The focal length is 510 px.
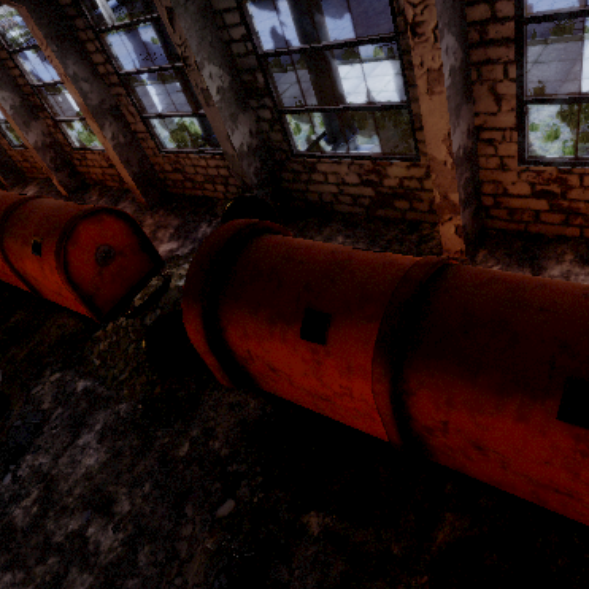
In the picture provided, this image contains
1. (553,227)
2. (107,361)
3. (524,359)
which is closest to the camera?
(524,359)

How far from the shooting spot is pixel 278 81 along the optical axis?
63.8 feet

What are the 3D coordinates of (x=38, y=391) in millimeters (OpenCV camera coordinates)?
(-5398, 2060, 10309)

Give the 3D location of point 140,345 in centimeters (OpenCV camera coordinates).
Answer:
(-310, 104, 996)

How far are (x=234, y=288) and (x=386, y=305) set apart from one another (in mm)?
2384

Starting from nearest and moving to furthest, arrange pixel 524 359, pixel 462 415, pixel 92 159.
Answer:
pixel 524 359
pixel 462 415
pixel 92 159

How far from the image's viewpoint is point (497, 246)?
8.99 m

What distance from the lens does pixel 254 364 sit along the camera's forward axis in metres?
7.63

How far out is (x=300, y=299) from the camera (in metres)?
6.57

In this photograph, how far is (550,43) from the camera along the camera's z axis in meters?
14.5

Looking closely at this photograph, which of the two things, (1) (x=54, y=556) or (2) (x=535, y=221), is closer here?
(1) (x=54, y=556)

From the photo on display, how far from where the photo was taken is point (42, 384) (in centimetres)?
1040

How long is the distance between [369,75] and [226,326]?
499 inches

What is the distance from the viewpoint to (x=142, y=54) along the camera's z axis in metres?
30.1

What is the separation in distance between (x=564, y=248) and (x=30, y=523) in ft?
31.9

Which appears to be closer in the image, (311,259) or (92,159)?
(311,259)

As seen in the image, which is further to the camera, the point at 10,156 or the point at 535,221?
the point at 10,156

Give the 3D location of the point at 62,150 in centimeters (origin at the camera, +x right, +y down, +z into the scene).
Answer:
(-761, -467, 1658)

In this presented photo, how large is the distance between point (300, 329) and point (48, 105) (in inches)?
516

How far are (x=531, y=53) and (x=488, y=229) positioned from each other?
25.9 feet

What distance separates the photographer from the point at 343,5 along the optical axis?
2328cm

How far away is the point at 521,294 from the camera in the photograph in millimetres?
5346

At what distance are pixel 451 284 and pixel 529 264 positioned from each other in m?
3.43
